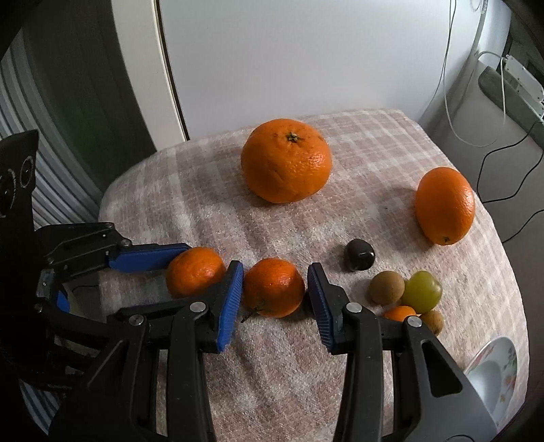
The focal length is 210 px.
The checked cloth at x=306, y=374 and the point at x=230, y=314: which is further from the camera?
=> checked cloth at x=306, y=374
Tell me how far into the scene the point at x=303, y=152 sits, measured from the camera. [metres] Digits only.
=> 0.14
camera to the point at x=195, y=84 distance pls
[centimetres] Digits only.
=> 18
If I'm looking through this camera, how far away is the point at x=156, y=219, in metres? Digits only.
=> 0.16
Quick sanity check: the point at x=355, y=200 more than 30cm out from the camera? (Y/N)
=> N
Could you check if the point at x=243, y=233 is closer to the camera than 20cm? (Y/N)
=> Y
